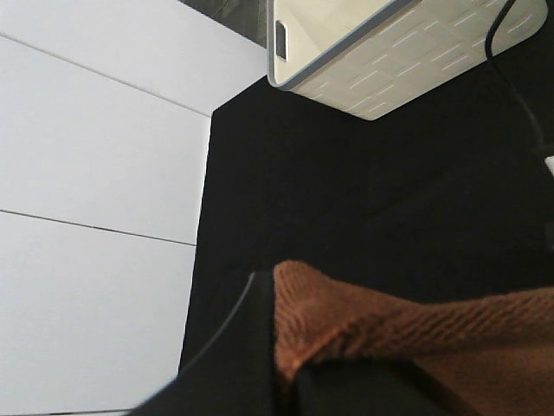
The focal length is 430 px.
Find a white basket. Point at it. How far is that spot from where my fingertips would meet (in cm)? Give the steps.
Where the fingertips would meet: at (275, 301), depth ≈ 12.1 cm
White basket: at (408, 53), depth ≈ 58.2 cm
Ahead = object depth - fingertip depth = 58.2 - 12.1 = 46.1 cm
Right of the fingertips ≈ 18.0 cm
Down from the fingertips ≈ -21.5 cm
Total distance = √(ahead² + right² + down²) = √(46.1² + 18.0² + (-21.5)²) = 54.0 cm
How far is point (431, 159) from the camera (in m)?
0.643
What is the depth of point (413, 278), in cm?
62.2
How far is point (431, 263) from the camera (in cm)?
60.5
